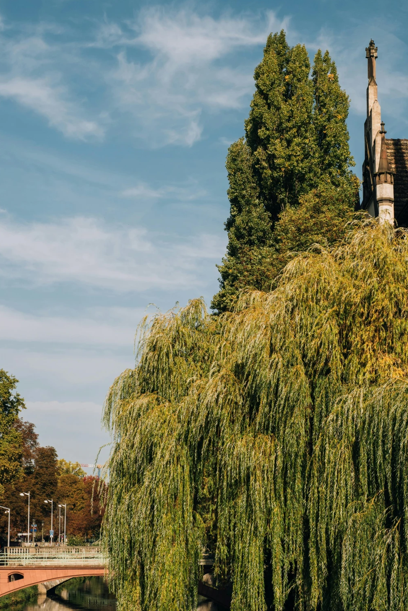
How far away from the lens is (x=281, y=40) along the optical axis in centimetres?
4237

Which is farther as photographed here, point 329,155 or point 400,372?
point 329,155

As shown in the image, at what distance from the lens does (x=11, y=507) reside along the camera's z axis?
79.3m

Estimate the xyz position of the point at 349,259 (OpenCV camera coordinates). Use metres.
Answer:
(3.01, -0.95, 20.29)

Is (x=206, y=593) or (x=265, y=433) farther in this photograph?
(x=206, y=593)

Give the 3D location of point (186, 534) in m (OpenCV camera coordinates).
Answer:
(-0.34, 4.65, 20.14)

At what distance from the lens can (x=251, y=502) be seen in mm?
18452

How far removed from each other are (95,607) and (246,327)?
175 ft

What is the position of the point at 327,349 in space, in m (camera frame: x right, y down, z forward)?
(2.39, 0.84, 18.98)

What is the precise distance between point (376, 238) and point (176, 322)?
654 centimetres

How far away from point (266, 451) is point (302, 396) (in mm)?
1239

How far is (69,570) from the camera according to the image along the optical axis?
200 ft

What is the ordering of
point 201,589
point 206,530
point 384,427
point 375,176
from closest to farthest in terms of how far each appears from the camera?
1. point 384,427
2. point 206,530
3. point 375,176
4. point 201,589

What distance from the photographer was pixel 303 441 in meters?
18.4

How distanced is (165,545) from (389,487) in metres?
5.35

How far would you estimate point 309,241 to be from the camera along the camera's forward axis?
32.8m

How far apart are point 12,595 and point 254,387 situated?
181ft

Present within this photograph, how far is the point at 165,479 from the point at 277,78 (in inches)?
996

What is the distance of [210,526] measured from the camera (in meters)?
21.0

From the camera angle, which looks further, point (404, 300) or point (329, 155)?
point (329, 155)

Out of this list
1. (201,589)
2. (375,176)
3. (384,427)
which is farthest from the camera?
(201,589)

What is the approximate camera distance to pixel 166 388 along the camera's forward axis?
23830 mm

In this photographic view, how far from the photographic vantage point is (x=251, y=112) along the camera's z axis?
41.5 metres
